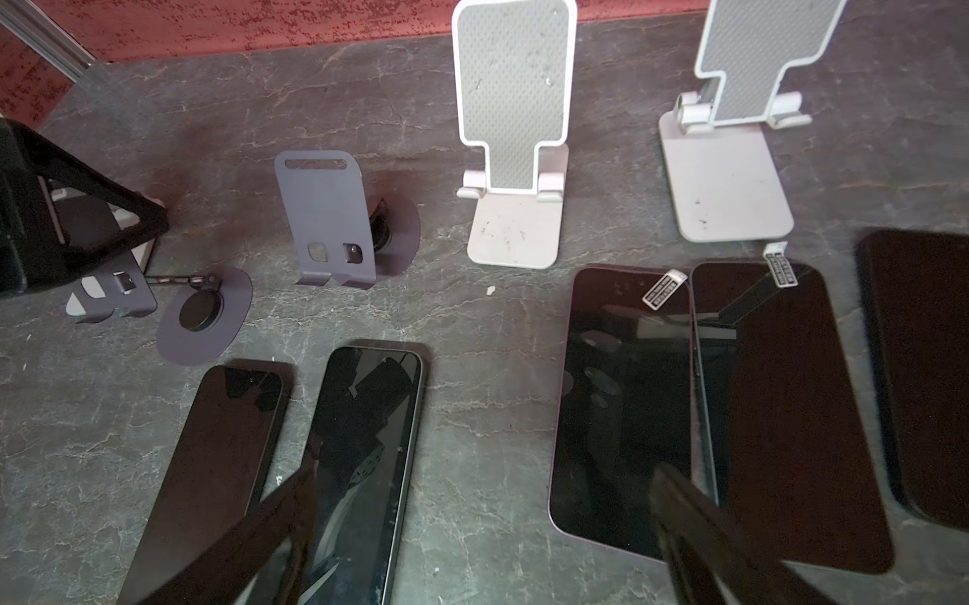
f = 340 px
Operator: State the lateral offset of the darker phone at (624, 404) with respect to the gripper tips. Measure in centimetres.
Robot: 8.2 cm right
Operator: Still short of the darker phone at (624, 404) after the jaws advance 10 cm straight ahead?
Robot: no
